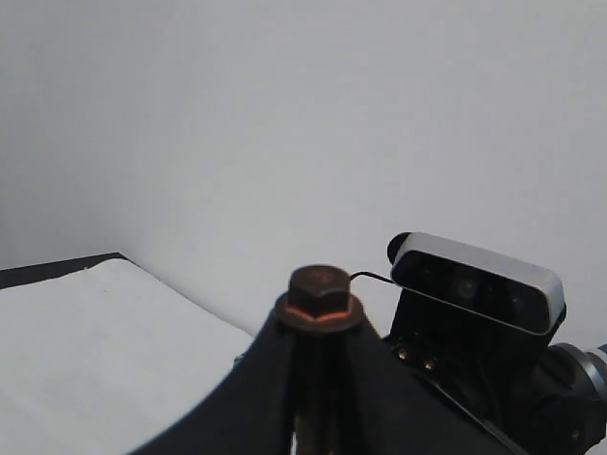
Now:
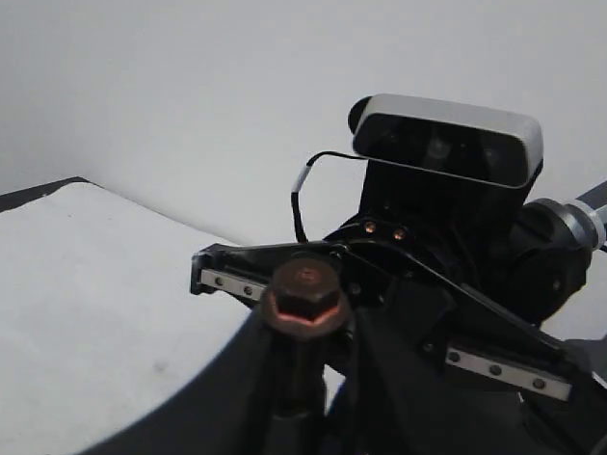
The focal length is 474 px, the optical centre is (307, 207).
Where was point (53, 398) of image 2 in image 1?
out of view
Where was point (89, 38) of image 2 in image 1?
[155, 133]
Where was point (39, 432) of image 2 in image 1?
out of view
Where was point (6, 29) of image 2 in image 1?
[83, 116]
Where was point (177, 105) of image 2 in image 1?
[223, 200]
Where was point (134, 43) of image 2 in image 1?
[194, 143]
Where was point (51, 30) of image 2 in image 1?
[123, 122]
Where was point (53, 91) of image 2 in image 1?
[113, 174]
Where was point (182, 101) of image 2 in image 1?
[228, 197]
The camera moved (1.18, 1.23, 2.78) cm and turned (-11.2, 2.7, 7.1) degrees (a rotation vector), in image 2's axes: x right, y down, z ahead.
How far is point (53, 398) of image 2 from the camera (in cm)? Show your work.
Same point in image 1: out of view, so can't triangulate
Depth by eye ≈ 38.5 cm
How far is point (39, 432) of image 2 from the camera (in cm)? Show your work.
Same point in image 1: out of view, so can't triangulate
Depth by eye ≈ 35.3 cm
